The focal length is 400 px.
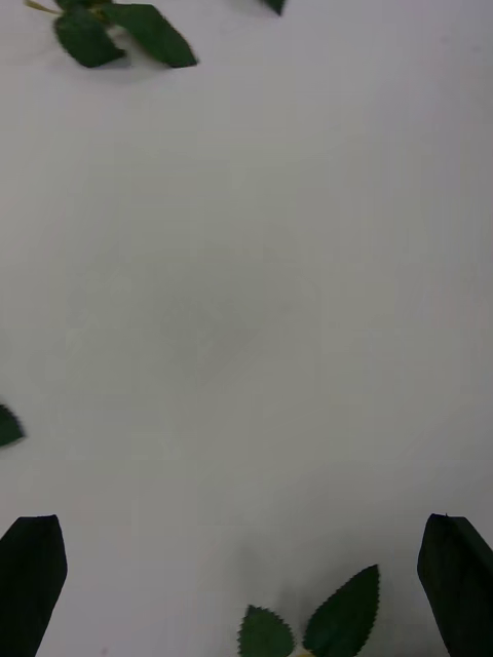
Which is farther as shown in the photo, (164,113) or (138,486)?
(164,113)

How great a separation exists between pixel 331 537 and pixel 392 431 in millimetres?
75

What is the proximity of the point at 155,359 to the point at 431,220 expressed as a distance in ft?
0.704

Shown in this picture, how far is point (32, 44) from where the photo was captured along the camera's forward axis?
0.294m

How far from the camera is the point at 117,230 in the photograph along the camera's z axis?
0.270m

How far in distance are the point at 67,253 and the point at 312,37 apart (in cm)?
24.9

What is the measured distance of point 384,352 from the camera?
0.865 feet

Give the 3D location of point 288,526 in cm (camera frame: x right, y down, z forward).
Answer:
(2.6, 11.8, 23.9)

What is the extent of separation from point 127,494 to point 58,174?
0.712 feet

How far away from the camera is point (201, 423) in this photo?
24.9 cm

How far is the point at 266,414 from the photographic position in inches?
9.91

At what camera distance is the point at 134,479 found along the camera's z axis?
0.240 meters

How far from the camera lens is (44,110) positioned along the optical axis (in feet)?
0.932

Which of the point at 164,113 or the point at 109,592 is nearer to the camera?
the point at 109,592

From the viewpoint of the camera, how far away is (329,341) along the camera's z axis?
0.263m

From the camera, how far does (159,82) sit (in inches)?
11.56

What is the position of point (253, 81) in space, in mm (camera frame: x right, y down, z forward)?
(7, -185, 298)

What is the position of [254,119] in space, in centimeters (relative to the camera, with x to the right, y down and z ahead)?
(0.7, -15.3, 29.2)

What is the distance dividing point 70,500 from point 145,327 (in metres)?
0.112

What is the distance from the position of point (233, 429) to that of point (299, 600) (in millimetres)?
105
